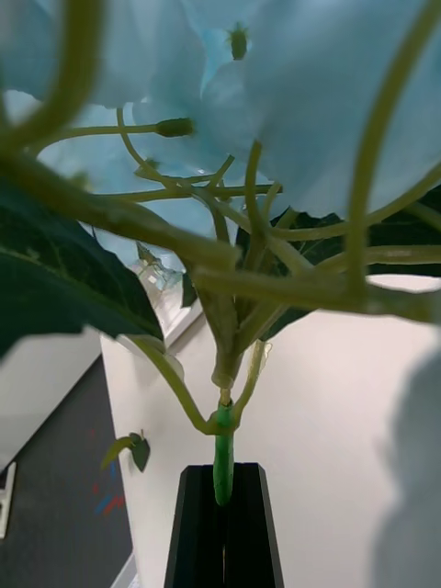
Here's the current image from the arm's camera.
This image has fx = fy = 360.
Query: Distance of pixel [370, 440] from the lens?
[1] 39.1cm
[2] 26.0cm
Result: [1] 39.1cm
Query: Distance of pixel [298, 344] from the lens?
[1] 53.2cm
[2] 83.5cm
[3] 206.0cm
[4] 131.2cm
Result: [1] 53.2cm
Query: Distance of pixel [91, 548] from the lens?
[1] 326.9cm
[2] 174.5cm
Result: [2] 174.5cm
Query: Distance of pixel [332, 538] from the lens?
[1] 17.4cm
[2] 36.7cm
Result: [2] 36.7cm
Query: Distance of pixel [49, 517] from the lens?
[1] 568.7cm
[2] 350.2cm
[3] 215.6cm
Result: [3] 215.6cm
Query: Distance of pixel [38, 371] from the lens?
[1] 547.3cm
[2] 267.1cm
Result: [2] 267.1cm
